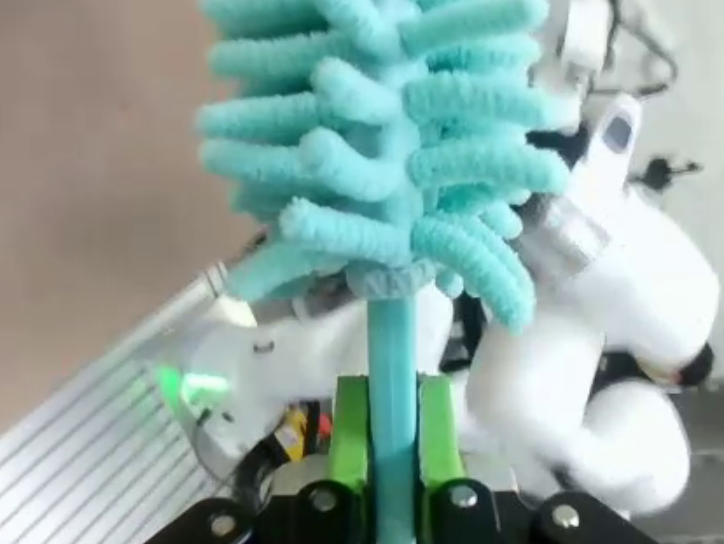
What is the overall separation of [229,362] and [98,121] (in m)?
0.390

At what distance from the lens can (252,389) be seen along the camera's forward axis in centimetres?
89.1

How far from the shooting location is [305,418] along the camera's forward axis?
40.50 inches

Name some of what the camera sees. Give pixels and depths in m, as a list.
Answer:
- teal fluffy duster (366, 88): 0.100 m

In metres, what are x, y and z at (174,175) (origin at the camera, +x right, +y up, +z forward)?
(-0.247, 0.125, 0.801)

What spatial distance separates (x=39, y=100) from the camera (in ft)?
2.064

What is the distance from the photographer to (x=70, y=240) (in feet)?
2.156

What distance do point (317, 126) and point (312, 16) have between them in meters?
0.020

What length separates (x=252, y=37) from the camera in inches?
4.42

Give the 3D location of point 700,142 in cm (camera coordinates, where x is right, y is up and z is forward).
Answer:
(175.4, 66.5, 292.3)

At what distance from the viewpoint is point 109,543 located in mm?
787

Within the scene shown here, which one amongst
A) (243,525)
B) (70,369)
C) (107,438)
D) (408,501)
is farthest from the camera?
(107,438)

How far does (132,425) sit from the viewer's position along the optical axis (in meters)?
0.857

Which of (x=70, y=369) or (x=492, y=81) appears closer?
(x=492, y=81)

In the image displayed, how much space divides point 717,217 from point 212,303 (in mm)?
3001

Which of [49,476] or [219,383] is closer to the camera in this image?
[49,476]

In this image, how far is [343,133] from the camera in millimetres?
106

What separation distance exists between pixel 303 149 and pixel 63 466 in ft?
2.652
